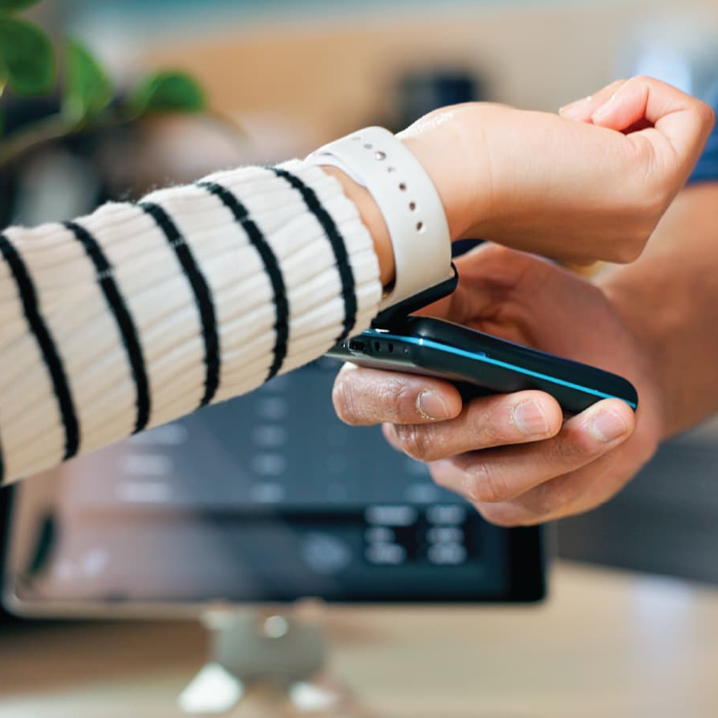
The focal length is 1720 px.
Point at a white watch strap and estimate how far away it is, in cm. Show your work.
Position in the image: (397, 206)
Opposite edges: (360, 131), (436, 282)
Size in pixels = sqrt((436 - 360)^2 + (282 - 131)^2) = 169 px
Actual size: about 5.5 cm
Distance from the camera = focal length * actual size / size in pixels = 1720 * 5.5 / 169 = 56.0 cm
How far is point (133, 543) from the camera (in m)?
0.83
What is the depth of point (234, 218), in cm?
54.0
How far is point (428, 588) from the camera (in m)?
0.82
